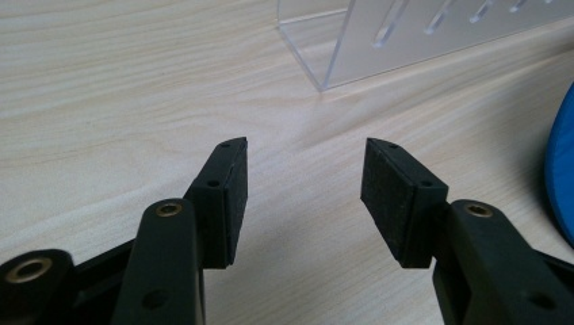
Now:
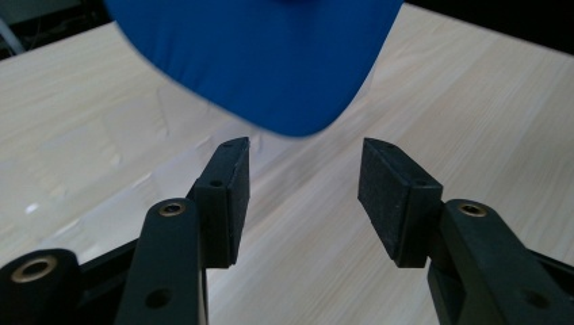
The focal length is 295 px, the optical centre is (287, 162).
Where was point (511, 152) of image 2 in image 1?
out of view
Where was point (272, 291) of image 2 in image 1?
[497, 142]
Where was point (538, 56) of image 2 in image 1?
out of view
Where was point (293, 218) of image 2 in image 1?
[513, 92]
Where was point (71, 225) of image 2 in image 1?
[296, 22]
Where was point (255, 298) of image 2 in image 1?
[481, 141]
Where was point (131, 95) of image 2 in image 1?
out of view
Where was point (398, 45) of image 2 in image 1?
out of view
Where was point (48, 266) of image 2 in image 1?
on the gripper
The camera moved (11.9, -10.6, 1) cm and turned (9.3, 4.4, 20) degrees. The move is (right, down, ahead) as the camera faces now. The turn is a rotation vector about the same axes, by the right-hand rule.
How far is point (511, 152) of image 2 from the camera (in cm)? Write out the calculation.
Same point in image 1: out of view, so can't triangulate
Depth: about 25.2 cm
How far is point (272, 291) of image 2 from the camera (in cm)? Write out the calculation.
Same point in image 1: (497, 142)
Lens distortion: small
With the camera's turn undone = (497, 142) rotated by (-9.3, -4.4, -20) degrees = (452, 126)
Disparity in x = 452 - 272 = 180 px
Pixels from centre = 452 - 287 = 165 px
Depth = (focal length * move right - pixels from centre * move ahead) / disparity = (295 * 11.9 - 165 * 1) / 180 = (3510.5 - 165) / 180 = 3345.5 / 180 = 18.6 cm
